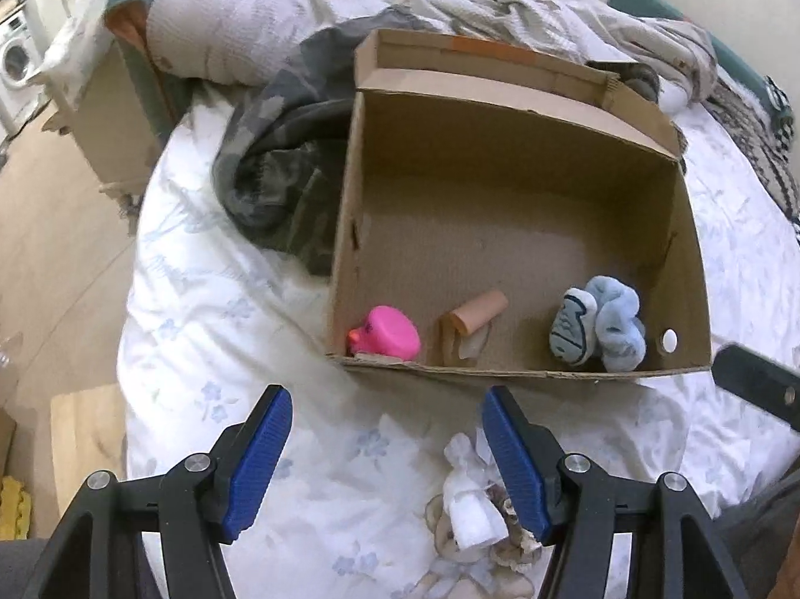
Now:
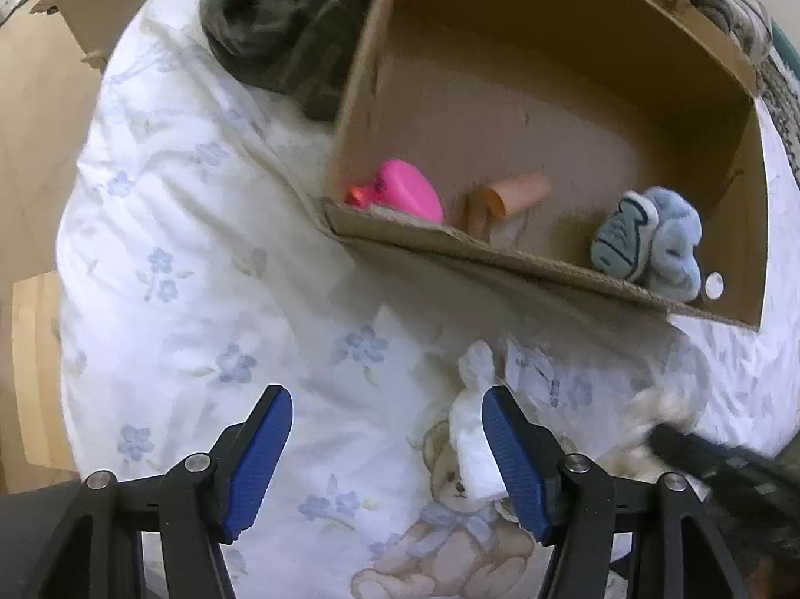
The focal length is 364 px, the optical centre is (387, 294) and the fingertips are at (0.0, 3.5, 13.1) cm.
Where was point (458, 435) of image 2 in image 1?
[449, 504]
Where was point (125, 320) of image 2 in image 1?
[187, 435]
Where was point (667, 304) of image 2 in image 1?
[612, 376]
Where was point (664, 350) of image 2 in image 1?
[633, 407]
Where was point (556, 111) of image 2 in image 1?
[506, 231]
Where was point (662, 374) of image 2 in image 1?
[635, 427]
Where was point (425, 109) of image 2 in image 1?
[399, 257]
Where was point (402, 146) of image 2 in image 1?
[384, 291]
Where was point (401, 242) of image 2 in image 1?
[391, 367]
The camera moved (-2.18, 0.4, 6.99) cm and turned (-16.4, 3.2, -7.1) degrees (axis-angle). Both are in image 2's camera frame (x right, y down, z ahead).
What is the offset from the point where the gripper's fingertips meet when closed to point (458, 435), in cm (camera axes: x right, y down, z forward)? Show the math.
Match in image 1: (449, 504)
Lens distortion: significant, but it mostly cancels in the depth
Corrected for the turn = (449, 504) rotated by (16.4, -3.2, 7.1) degrees = (405, 385)
Disparity in x = 405 - 458 = -53 px
Pixels from centre = 405 - 387 = 18 px
Depth = (focal length · move right - pixels from centre · move ahead) / disparity = (364 · (-2.18) - 18 · 6.99) / (-53) = (-793.52 - 125.82) / (-53) = -919.34 / (-53) = 17.3 cm
Right of the camera ≈ 3.6 cm
Down from the camera ≈ 7.2 cm
From the fingertips = (right, down, depth) - fingertips = (3.6, 7.2, 17.3) - (0.0, 3.5, 13.1) = (3.6, 3.7, 4.2) cm
Between the fingers? no
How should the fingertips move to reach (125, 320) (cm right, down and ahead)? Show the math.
Match in image 1: (187, 435)
Lens distortion: too large to triangulate
Depth ≈ 16.8 cm
Right of the camera ≈ -14.9 cm
Down from the camera ≈ 1.5 cm
From the fingertips = (right, down, depth) - fingertips = (-14.9, 1.5, 16.8) - (0.0, 3.5, 13.1) = (-14.9, -2.0, 3.7) cm
Between the fingers? no
